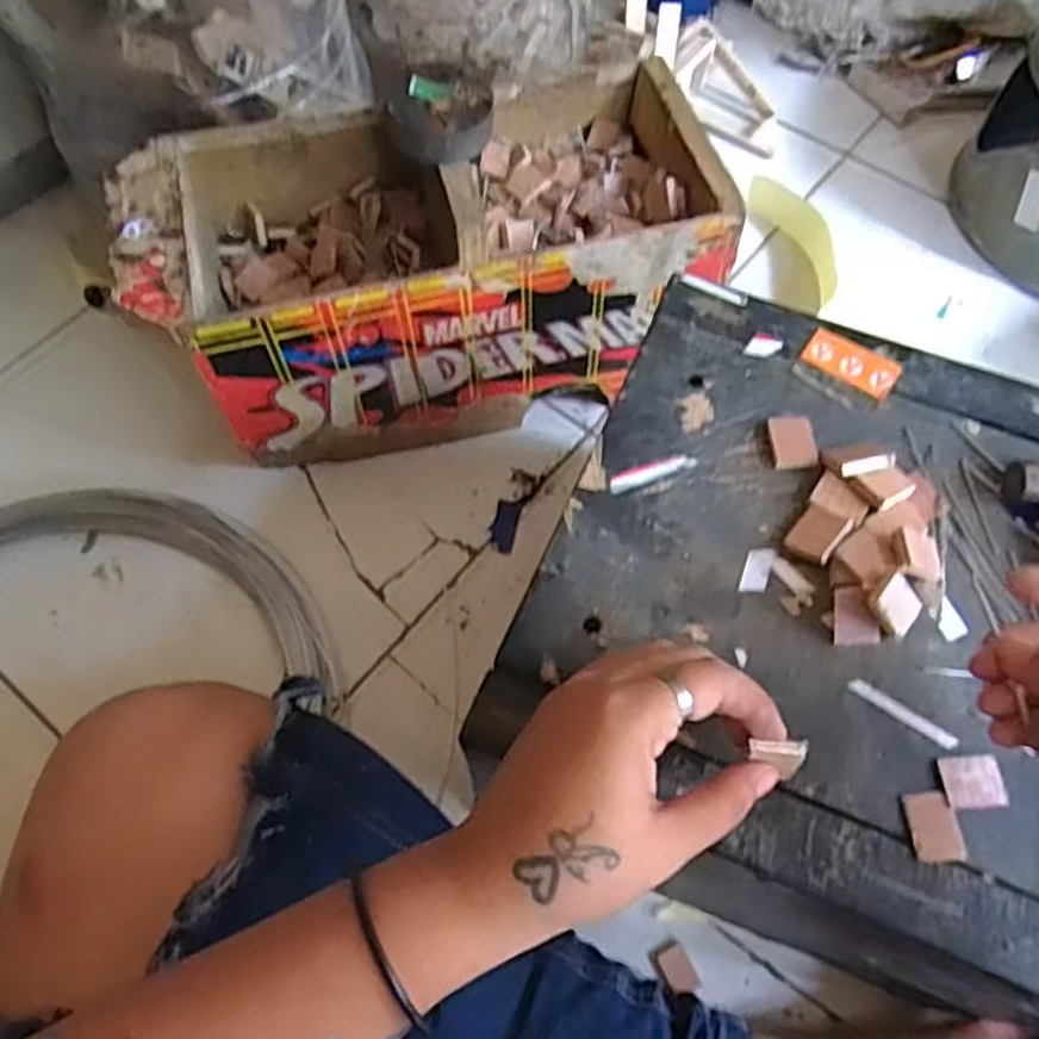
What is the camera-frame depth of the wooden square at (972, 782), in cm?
33.3
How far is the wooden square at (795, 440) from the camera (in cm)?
40.2
